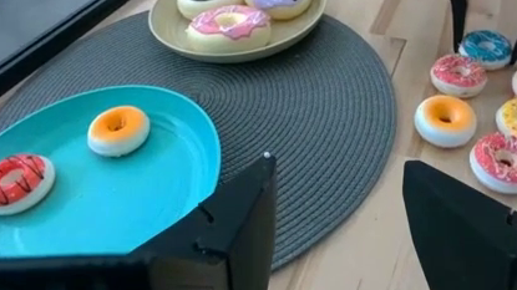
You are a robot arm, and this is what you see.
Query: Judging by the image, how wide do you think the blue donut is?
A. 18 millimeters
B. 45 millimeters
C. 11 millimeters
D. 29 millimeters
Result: B.
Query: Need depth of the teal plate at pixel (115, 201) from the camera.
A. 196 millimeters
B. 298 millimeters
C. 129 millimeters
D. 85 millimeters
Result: B.
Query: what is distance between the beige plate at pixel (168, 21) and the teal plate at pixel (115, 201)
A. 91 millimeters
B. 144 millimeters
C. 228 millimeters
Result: C.
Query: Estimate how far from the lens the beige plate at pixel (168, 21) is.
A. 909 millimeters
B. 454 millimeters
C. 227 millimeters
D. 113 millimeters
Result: B.
